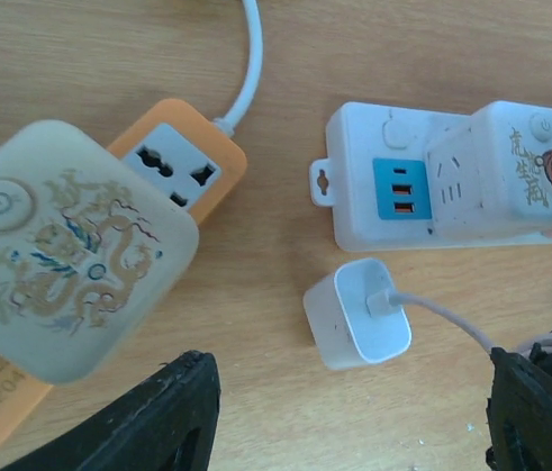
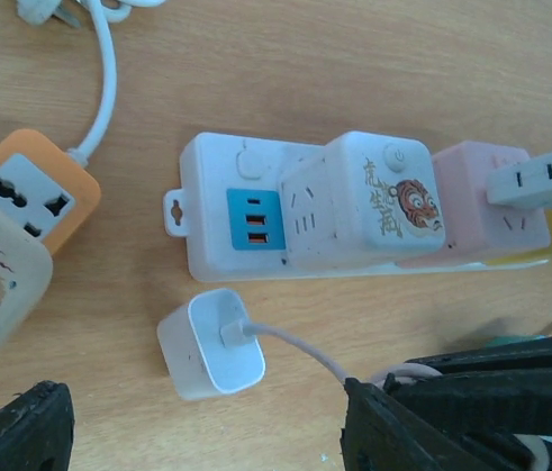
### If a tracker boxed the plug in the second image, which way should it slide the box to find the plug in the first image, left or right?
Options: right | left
right

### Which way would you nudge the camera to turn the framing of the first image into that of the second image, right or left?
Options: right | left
right

